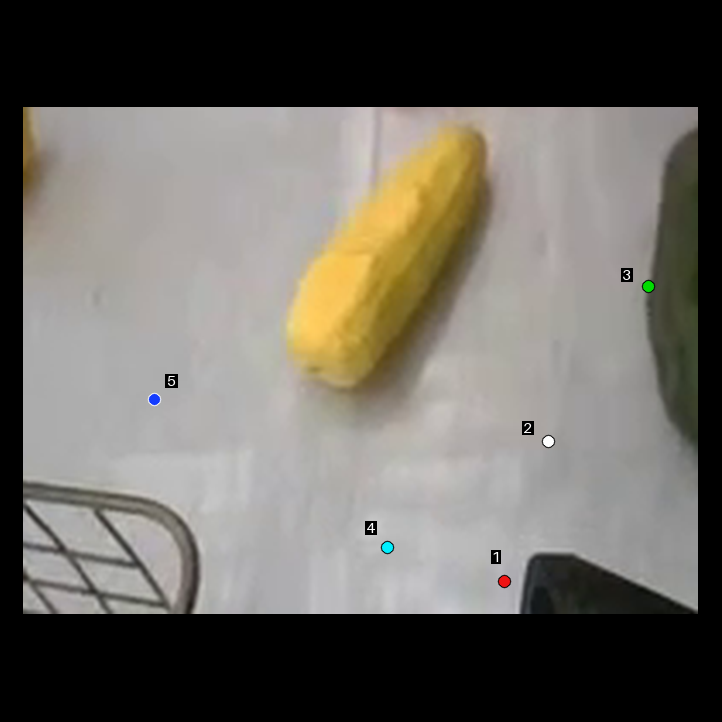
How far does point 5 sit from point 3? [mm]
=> I get 193 millimeters.
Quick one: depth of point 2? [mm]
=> It's roughly 416 millimeters from the lens.
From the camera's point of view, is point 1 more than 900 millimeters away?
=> No
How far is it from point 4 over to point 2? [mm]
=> It's about 69 millimeters.
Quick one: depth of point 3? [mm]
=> About 422 millimeters from the camera.
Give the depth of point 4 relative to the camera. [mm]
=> Somewhere near 407 millimeters.
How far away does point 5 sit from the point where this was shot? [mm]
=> 457 millimeters or so.
